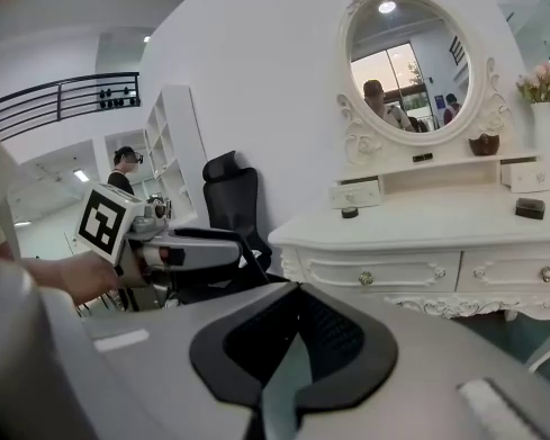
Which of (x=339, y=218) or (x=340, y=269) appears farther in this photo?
(x=339, y=218)

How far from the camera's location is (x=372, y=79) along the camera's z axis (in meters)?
0.459

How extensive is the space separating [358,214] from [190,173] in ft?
4.375

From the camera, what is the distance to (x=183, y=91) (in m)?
1.204

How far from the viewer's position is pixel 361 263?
1.140 feet

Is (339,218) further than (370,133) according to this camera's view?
No

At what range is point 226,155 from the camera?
1099mm

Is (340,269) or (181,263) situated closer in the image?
(181,263)

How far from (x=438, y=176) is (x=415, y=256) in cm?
39.0

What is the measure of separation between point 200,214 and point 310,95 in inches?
47.01

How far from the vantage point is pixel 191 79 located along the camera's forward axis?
3.850 feet

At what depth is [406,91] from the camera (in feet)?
1.340

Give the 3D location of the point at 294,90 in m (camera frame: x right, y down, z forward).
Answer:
(0.077, -0.632, 0.692)

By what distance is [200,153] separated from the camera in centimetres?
137.3

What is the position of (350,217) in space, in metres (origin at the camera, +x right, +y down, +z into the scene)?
(0.209, -0.004, 0.445)

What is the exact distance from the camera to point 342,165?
707mm

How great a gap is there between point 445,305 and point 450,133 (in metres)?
0.542

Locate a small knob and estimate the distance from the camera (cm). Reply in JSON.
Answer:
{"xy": [364, 278], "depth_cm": 34.6}
